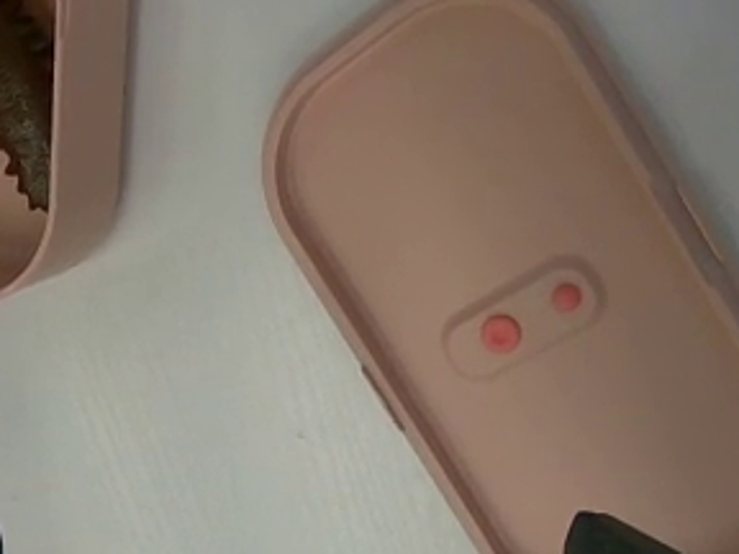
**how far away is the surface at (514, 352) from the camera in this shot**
11.4 inches or so.

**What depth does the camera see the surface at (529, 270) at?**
That's 11.2 inches.

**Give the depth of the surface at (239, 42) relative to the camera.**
Roughly 11.9 inches from the viewpoint.

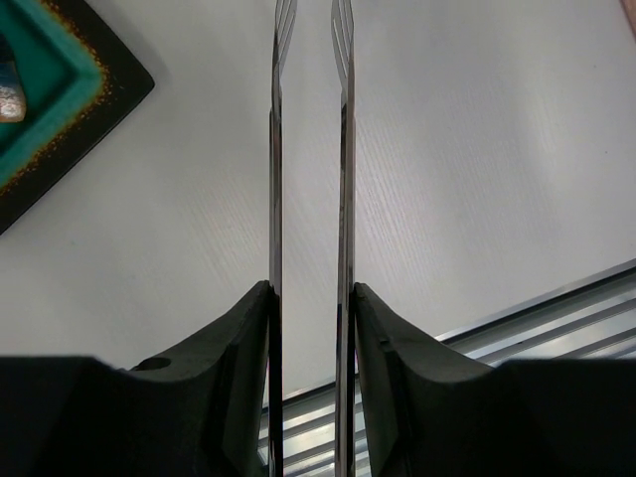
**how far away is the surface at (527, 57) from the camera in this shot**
11.6 inches or so.

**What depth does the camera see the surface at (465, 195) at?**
That's 12.5 inches.

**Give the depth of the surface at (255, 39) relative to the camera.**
Roughly 11.1 inches from the viewpoint.

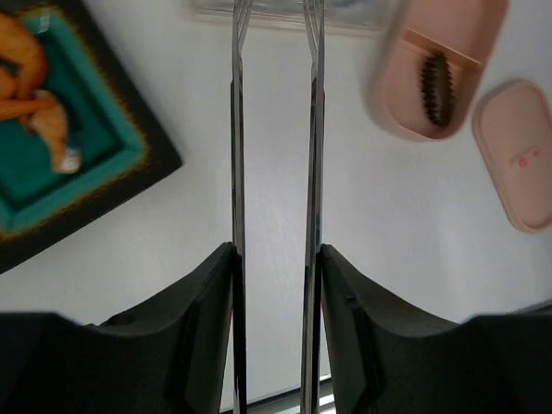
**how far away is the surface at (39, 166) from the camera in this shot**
13.4 inches or so.

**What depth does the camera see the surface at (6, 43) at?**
That's 12.0 inches.

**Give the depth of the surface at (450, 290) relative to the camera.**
Roughly 17.2 inches from the viewpoint.

